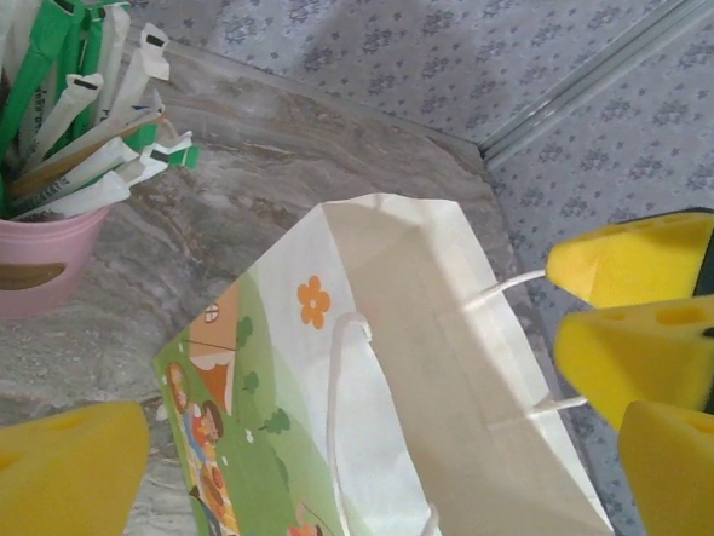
- If a hook dragged the pink cup horizontally until it reached the nearer side edge of the picture, would it move right or left?
- left
- Pushing the pink cup from its right side in the image, would it travel toward the middle or the edge of the photo?
- the edge
